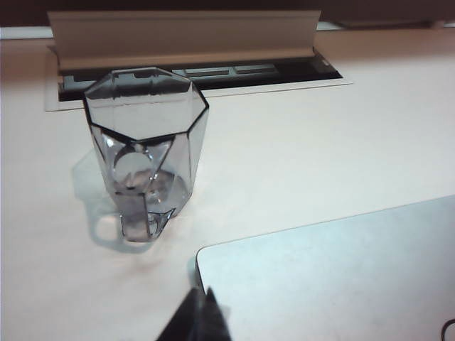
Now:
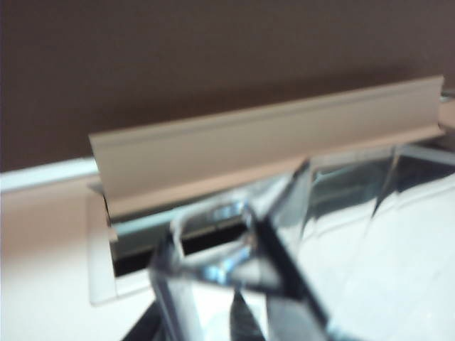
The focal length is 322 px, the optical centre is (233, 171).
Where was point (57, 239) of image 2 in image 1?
[26, 76]
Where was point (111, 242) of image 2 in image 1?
[59, 83]
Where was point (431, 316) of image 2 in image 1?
[214, 142]
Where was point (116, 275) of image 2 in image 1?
[60, 100]
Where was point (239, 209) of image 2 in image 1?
hidden
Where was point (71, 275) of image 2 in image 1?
[34, 96]
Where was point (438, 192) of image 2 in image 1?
[271, 91]
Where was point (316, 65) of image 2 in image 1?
out of view
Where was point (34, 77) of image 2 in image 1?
out of view
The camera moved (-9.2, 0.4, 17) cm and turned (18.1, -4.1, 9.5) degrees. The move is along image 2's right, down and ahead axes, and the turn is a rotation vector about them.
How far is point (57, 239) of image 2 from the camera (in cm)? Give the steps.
Match in image 1: (26, 76)
Lens distortion: small
With the camera's turn undone = (26, 76) rotated by (-18.1, 4.1, -9.5) degrees = (58, 213)
Shift in y = 213 - 239 = -26 px
Pixels from centre = 213 - 171 = 42 px
Depth = (focal length * move down - pixels from centre * move ahead) / shift = (322 * 0.4 - 42 * 17) / (-26) = (128.8 - 714) / (-26) = -585.2 / (-26) = 22.5 cm
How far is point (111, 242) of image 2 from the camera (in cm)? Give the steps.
Match in image 1: (59, 83)
Lens distortion: small
With the camera's turn undone = (59, 83) rotated by (-18.1, 4.1, -9.5) degrees = (88, 214)
Shift in y = 214 - 242 = -28 px
Pixels from centre = 214 - 171 = 43 px
Depth = (focal length * move down - pixels from centre * move ahead) / shift = (322 * 0.4 - 43 * 17) / (-28) = (128.8 - 731) / (-28) = -602.2 / (-28) = 21.5 cm
